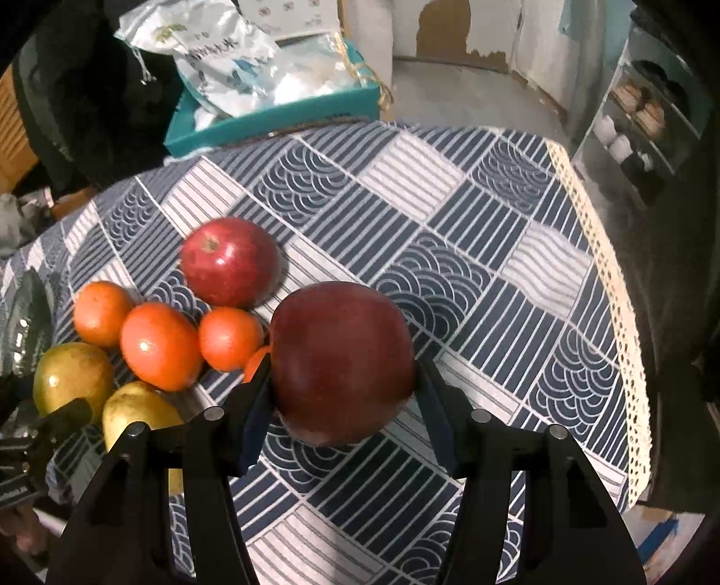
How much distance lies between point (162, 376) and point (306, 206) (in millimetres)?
179

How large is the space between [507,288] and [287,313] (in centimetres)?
17.3

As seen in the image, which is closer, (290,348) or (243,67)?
(290,348)

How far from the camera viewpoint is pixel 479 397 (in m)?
0.171

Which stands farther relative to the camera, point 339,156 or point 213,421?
point 339,156

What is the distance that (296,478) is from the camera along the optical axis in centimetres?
15.2

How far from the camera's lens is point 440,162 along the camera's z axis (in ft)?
0.780

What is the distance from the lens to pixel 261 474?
15.1cm

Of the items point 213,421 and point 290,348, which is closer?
point 213,421

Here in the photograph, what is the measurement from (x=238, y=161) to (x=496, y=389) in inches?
11.82

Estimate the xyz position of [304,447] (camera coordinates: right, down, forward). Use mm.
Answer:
(-36, 104, 164)

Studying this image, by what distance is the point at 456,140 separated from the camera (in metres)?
0.238

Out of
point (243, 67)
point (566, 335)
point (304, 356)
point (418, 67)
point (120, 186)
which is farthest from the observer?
point (418, 67)

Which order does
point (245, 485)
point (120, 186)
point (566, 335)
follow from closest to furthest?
1. point (245, 485)
2. point (566, 335)
3. point (120, 186)

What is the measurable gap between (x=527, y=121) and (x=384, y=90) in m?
0.968

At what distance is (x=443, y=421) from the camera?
0.256 feet

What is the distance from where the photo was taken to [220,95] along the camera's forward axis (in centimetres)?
34.4

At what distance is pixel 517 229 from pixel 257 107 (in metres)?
0.422

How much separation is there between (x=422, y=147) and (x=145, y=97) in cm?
56.8

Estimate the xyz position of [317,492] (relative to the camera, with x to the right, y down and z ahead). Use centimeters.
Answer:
(-2.6, 12.9, 14.6)

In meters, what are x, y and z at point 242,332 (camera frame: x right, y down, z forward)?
(-0.073, 0.025, 0.163)

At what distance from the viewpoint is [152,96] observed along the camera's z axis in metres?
0.336

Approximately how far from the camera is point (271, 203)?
0.779ft
